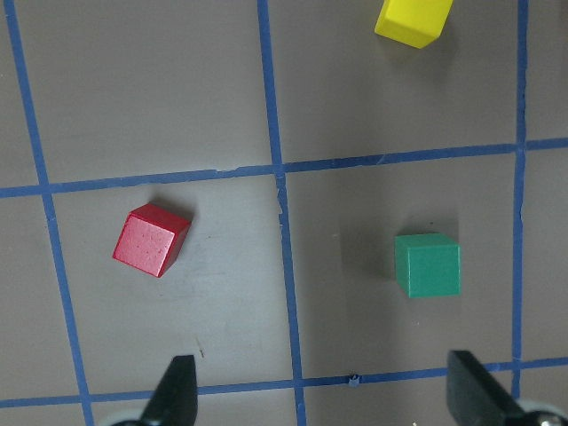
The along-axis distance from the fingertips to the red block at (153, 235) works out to 21.7 centimeters.
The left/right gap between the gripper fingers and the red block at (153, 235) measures 13.6 centimeters to the left.
